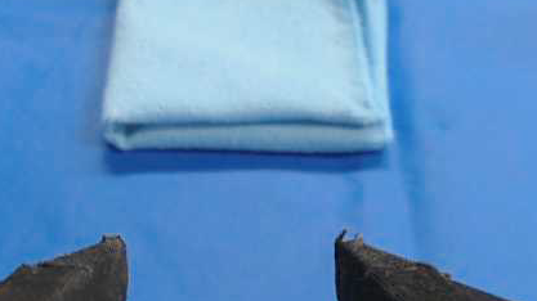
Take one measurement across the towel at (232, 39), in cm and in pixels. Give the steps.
True size ≈ 14.9 cm
Edges: (112, 39), (385, 39)
Size in the image = 385 - 112 = 273 px
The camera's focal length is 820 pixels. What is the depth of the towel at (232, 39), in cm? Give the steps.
Depth = focal length · true size / size in the image = 820 · 14.9 / 273 = 44.8 cm
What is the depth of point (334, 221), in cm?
37.7
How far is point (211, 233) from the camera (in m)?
0.375
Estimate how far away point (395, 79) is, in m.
0.439
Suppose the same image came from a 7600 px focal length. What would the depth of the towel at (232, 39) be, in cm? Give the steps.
Depth = focal length · true size / size in the image = 7600 · 14.9 / 273 = 414.8 cm
